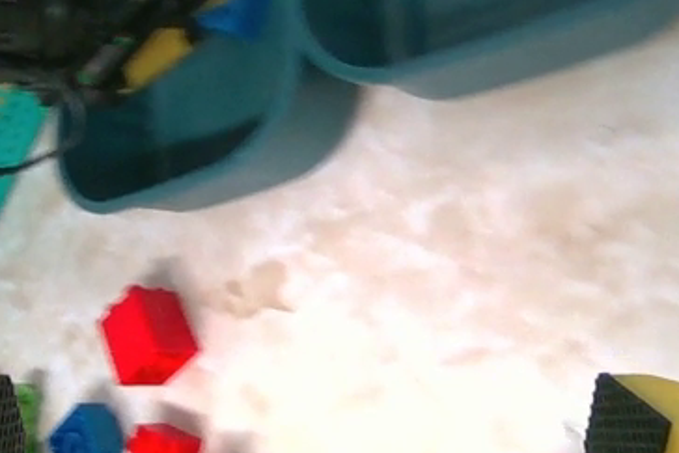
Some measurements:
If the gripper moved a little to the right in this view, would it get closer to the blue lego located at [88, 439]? no
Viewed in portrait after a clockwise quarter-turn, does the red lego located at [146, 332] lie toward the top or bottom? top
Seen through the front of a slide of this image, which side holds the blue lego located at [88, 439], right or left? left
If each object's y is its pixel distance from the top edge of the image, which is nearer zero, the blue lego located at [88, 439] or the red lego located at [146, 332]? the red lego
